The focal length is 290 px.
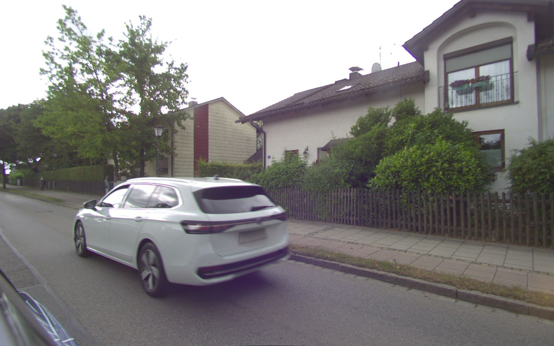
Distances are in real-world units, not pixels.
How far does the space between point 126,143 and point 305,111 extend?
40.2ft

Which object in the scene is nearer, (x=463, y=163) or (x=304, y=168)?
(x=463, y=163)

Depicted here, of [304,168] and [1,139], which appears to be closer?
[304,168]

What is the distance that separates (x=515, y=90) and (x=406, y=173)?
211 inches

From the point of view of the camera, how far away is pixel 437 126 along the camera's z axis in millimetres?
7988

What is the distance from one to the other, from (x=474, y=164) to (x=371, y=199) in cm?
240

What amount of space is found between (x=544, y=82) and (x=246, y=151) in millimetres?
23388

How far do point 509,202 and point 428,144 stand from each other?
2.07m

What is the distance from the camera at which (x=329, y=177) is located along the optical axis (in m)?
8.47

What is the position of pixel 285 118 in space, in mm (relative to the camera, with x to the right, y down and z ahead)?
(670, -2797, 15524)

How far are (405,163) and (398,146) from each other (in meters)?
0.80

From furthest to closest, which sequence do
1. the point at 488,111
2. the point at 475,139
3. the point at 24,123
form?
the point at 24,123, the point at 488,111, the point at 475,139

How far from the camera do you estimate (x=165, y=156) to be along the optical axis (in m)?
24.6

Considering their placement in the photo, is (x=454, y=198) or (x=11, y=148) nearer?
(x=454, y=198)

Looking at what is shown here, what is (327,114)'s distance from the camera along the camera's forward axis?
1371cm

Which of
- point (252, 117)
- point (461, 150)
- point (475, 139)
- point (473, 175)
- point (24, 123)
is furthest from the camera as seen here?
point (24, 123)

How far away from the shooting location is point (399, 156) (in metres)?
7.41

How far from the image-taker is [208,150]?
26.0m

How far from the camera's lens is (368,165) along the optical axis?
9.10 meters

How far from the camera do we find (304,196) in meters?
3.31

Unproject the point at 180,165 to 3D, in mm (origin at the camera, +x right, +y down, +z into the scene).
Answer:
(-7666, -513, 23961)

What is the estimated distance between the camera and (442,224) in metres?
6.46

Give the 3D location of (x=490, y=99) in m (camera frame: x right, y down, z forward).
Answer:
(7.29, -2.37, 9.64)
